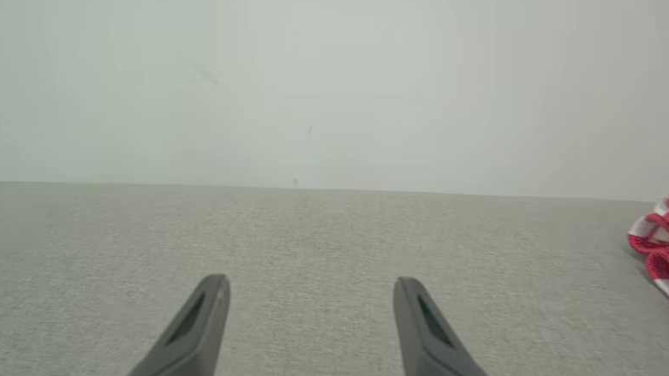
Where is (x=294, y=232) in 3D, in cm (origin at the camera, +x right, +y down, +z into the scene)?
(-3.3, 3.6, 33.4)

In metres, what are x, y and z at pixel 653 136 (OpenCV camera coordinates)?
(0.478, -0.077, 0.650)

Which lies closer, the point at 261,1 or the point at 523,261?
the point at 523,261

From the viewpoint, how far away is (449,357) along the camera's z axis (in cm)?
8.0

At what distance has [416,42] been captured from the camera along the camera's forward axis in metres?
0.623

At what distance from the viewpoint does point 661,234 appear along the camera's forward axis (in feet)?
0.988

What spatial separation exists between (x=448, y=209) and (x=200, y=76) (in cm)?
46.3

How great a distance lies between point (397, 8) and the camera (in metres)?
0.608

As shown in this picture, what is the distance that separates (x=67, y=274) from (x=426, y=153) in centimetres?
53.7

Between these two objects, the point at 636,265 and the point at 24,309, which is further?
the point at 636,265

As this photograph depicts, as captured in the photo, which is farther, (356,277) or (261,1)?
(261,1)

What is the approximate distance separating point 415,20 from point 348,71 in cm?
11.6

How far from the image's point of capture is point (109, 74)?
2.215ft

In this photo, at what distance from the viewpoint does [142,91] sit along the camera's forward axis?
0.682 m

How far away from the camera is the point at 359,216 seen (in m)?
0.365

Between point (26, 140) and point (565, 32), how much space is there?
88.9 centimetres

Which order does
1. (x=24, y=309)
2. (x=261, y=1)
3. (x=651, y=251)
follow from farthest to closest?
(x=261, y=1) > (x=651, y=251) > (x=24, y=309)

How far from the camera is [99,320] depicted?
0.782 feet

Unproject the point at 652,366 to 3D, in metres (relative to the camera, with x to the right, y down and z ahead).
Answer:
(0.166, 0.093, 0.214)

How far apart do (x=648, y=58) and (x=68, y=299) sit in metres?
0.744

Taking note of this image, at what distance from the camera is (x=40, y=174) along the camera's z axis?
2.505ft

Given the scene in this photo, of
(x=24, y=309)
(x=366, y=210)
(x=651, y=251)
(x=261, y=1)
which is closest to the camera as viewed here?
(x=24, y=309)

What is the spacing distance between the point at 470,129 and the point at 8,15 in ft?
2.436
